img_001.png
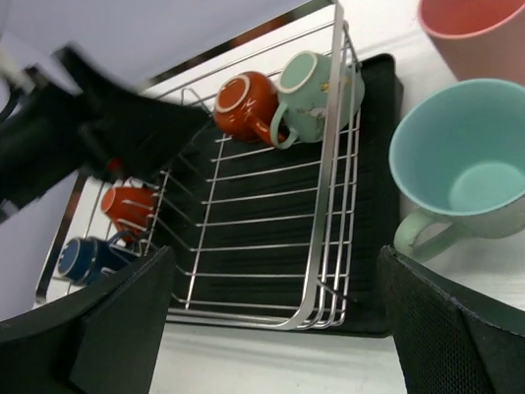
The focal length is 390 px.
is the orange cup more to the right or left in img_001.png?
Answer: right
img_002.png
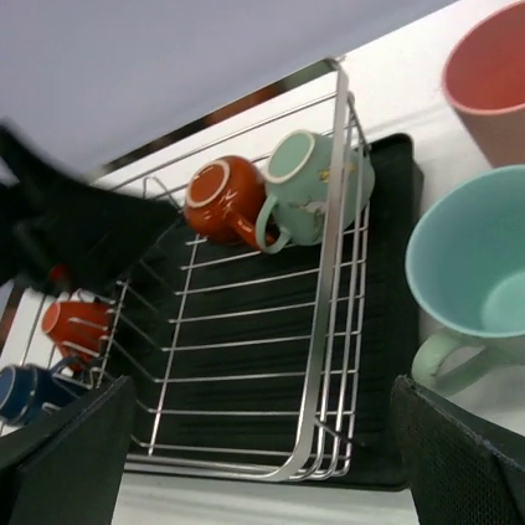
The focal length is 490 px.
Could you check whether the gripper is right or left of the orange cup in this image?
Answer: left
